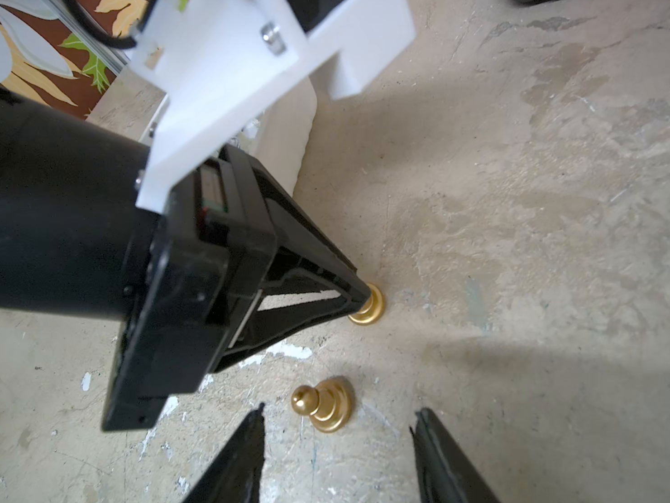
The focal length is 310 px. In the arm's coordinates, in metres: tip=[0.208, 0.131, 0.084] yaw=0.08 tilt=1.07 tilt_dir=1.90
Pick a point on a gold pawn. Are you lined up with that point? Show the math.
Gold pawn: pixel (325, 401)
Going straight down, the gripper lands at: (401, 437)
Offset right in the picture ≈ -0.035 m
Offset up in the picture ≈ 0.016 m
Picture right, in the arm's axes = (cos(yaw), sin(yaw)) = (cos(0.08), sin(0.08)) = (0.997, 0.080)
Picture up, in the arm's axes = (-sin(yaw), cos(yaw)) = (-0.080, 0.997)
Move = offset right × picture right + offset up × picture up = -0.035 × (0.997, 0.080) + 0.016 × (-0.080, 0.997) = (-0.036, 0.013) m
Goal = tip + move = (0.208, 0.131) + (-0.036, 0.013) = (0.172, 0.144) m
Length of the move = √((-0.036)² + 0.013²) = 0.038 m
Lined up (within 0.02 m)? 0.038 ≥ 0.02, so no
